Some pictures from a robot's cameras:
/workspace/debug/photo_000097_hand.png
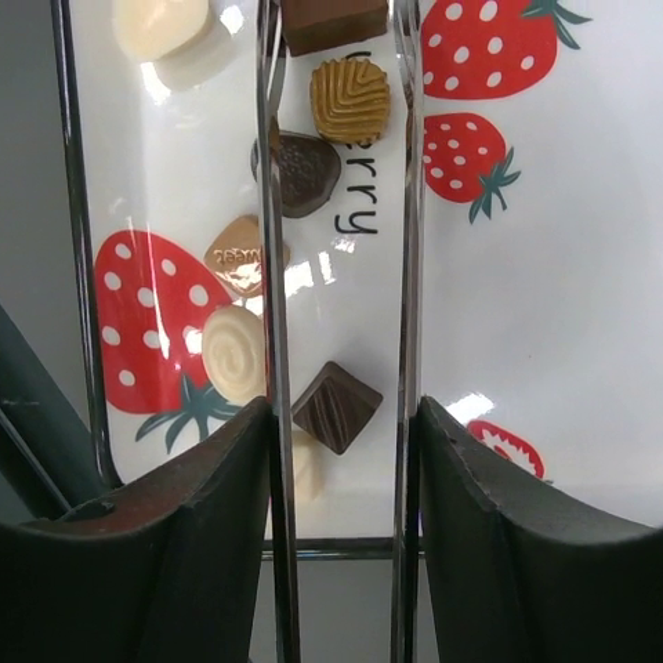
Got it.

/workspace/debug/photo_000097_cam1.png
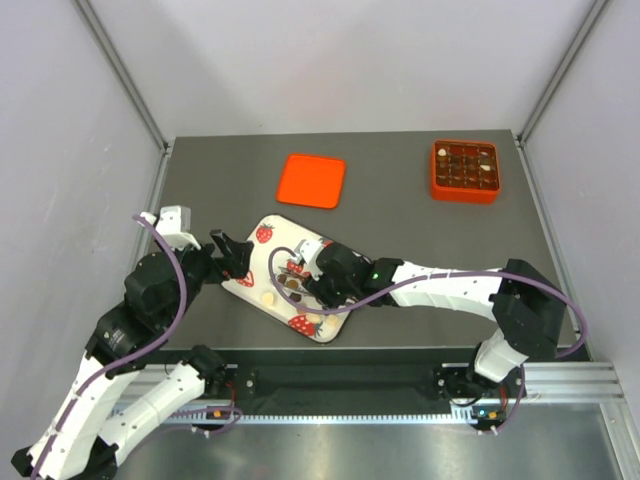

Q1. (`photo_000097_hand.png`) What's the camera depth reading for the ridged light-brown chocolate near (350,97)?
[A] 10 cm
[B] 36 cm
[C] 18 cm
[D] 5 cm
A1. C

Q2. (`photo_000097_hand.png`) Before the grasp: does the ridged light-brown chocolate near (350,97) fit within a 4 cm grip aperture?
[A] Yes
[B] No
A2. A

